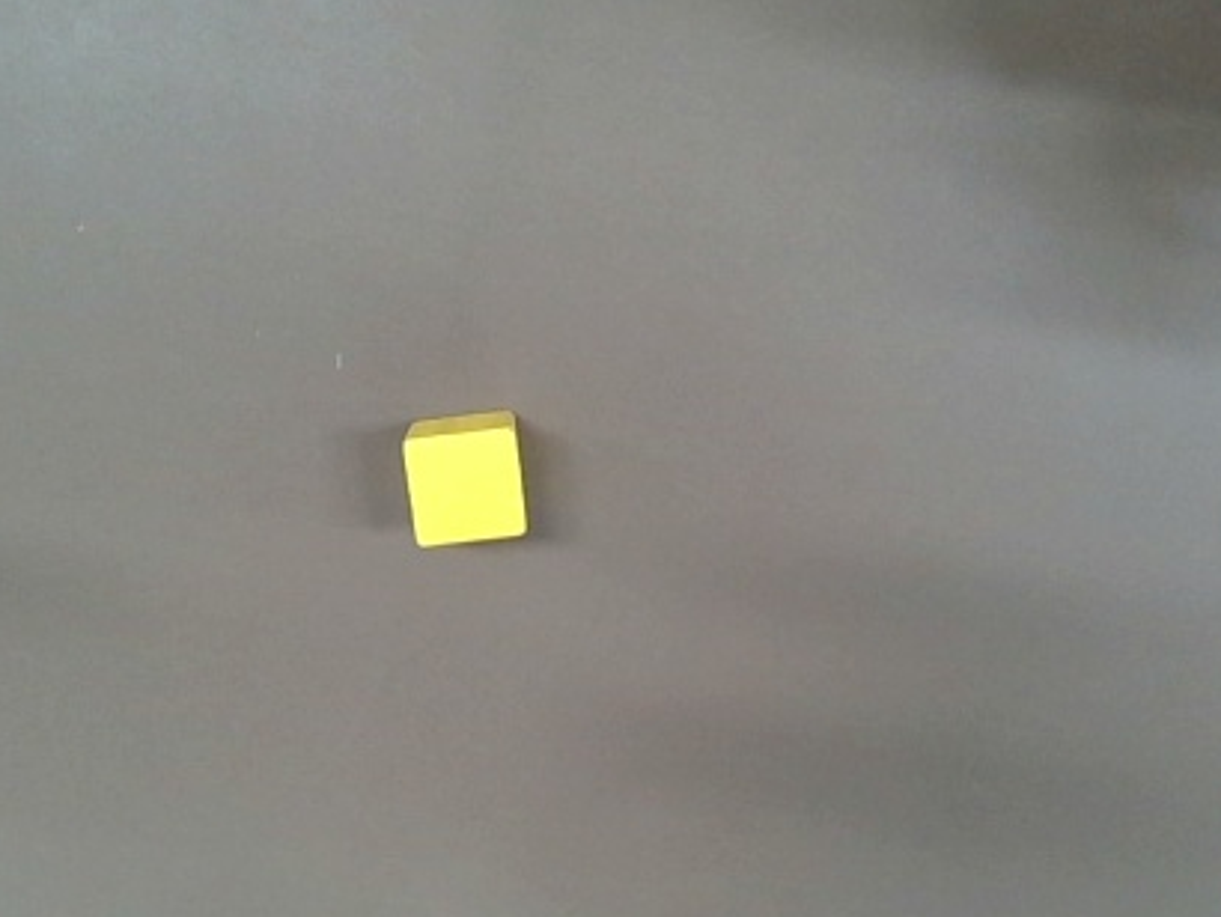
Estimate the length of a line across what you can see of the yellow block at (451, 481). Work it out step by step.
Actual size: about 5.2 cm
Edges: (407, 487), (525, 472)
Size in the image = sqrt((525 - 407)^2 + (487 - 472)^2) = 119 px
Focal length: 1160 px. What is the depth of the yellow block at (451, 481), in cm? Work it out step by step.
Depth = focal length * actual size / size in the image = 1160 * 5.2 / 119 = 50.7 cm
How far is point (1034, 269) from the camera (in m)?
0.532
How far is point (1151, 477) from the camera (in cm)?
55.8
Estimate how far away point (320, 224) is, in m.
0.527
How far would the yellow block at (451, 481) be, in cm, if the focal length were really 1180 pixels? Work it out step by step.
Depth = focal length * actual size / size in the image = 1180 * 5.2 / 119 = 51.6 cm
